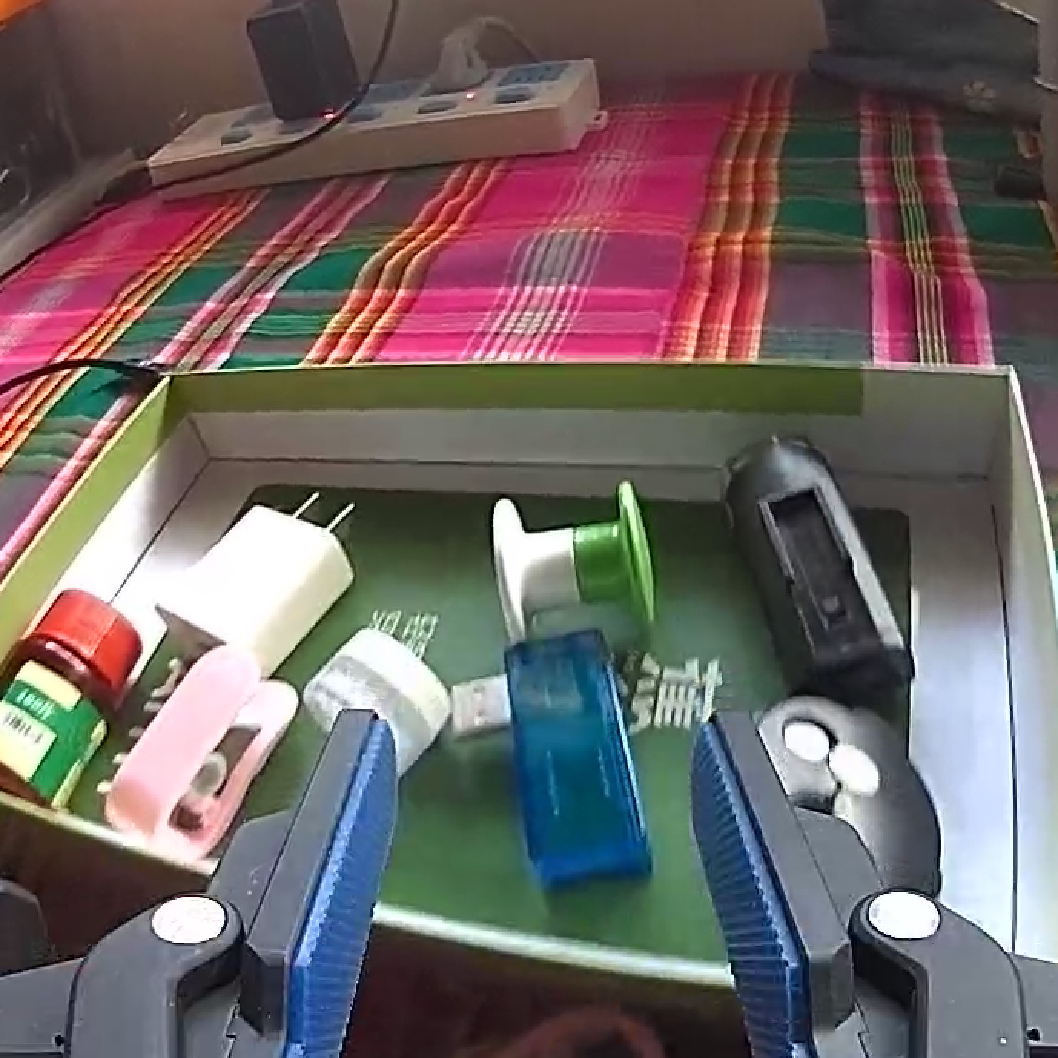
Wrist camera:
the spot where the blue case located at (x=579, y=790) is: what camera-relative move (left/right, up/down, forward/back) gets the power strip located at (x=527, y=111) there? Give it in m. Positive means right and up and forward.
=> +0.012, -0.239, -0.253
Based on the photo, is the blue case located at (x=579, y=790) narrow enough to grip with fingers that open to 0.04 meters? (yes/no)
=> yes
